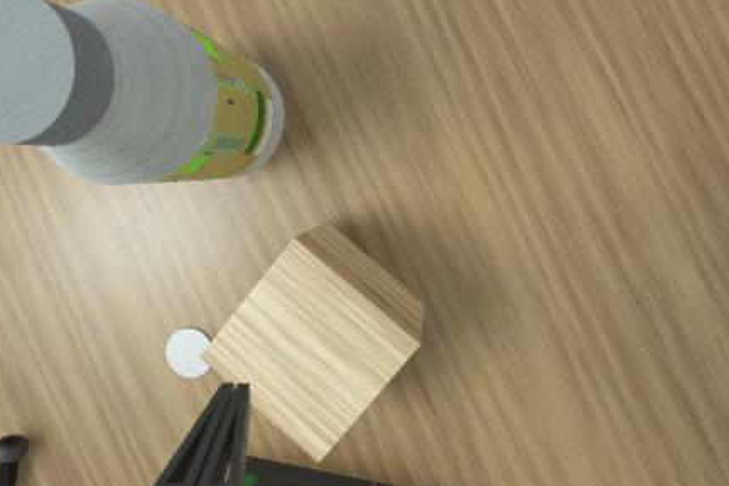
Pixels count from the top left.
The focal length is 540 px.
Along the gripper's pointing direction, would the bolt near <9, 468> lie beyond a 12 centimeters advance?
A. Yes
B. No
B.
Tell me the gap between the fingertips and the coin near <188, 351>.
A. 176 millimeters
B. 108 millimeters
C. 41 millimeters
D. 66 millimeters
B.
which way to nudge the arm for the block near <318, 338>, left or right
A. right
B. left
A.
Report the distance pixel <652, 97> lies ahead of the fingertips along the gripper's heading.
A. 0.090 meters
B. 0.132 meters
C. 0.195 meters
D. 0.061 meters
A.
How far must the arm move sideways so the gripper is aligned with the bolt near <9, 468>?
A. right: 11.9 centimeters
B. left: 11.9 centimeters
B.
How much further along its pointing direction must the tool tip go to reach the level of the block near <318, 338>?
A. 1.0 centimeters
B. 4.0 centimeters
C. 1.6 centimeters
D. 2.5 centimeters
B.
